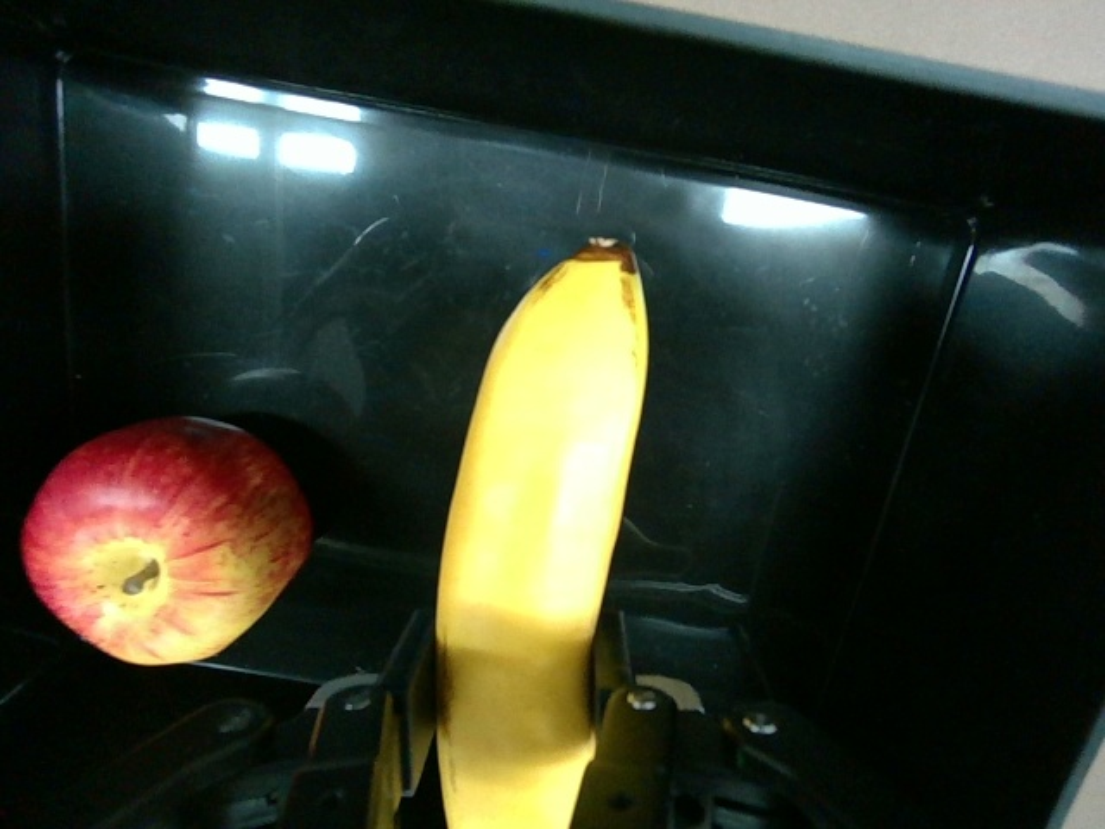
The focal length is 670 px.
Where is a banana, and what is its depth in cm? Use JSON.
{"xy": [539, 496], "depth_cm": 12.3}
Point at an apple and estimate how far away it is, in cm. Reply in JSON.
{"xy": [166, 531], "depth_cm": 18.1}
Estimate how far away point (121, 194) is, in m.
0.22
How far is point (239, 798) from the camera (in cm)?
10.3
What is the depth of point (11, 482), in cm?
22.0
